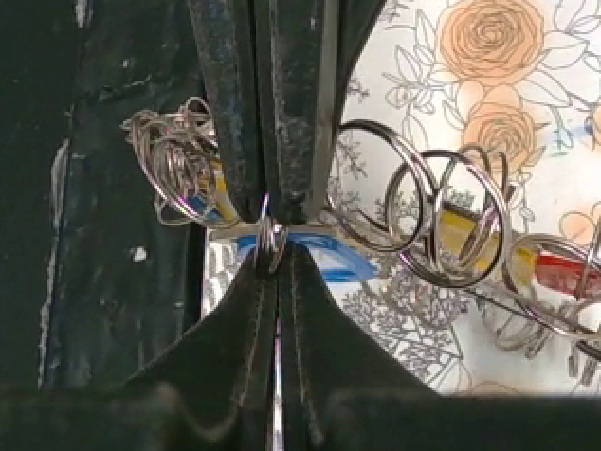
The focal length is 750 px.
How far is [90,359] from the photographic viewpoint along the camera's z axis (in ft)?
1.00

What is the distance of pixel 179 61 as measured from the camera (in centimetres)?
32.4

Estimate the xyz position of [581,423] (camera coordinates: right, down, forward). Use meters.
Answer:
(0.012, 0.009, 0.034)

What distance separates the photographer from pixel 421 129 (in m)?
0.28

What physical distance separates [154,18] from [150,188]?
0.269 feet

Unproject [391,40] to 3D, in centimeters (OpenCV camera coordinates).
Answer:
(3.6, -7.4, 29.3)

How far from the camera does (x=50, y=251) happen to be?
0.32m

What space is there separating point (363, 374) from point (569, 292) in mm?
186

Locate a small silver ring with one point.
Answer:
(272, 245)

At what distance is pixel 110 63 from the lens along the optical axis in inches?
13.18

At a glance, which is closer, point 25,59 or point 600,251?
point 600,251

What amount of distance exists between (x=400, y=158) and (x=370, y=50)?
0.159 ft

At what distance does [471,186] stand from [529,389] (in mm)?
72

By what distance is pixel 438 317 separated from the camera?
265 millimetres

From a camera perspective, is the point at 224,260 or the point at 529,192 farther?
the point at 224,260

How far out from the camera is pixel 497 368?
0.26 m

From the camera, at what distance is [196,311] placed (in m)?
0.30

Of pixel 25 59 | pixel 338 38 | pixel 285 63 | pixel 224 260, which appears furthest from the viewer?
pixel 25 59
